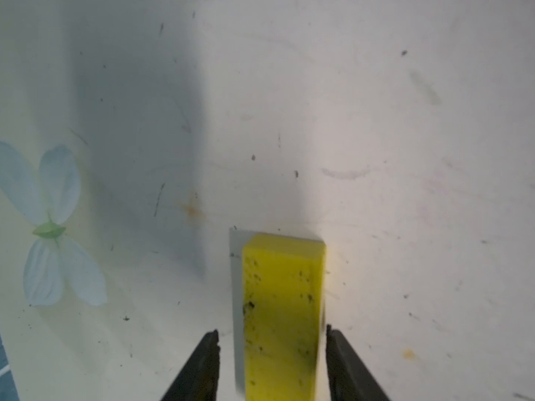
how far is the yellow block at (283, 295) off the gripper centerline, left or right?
right by 5mm
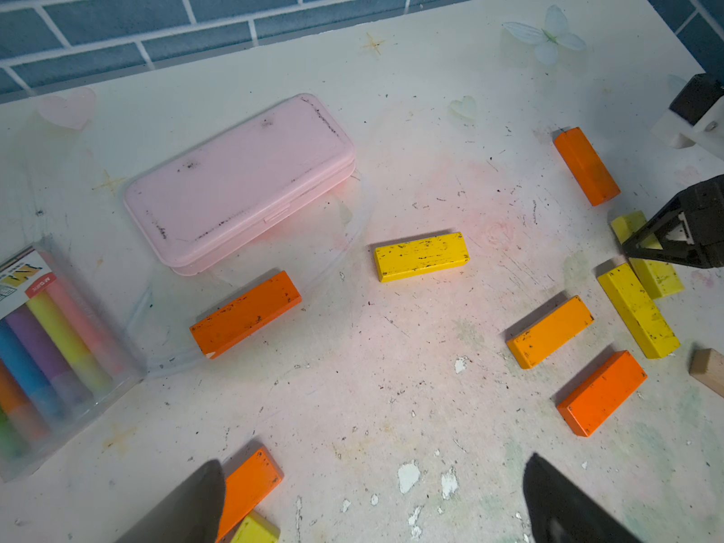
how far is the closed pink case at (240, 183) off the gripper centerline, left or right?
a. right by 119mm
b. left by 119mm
b.
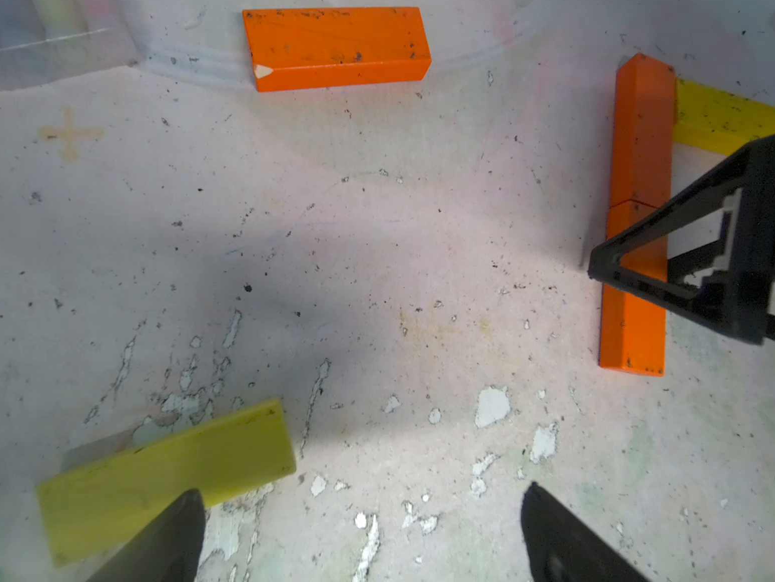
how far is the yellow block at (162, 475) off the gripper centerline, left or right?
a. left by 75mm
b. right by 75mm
a.
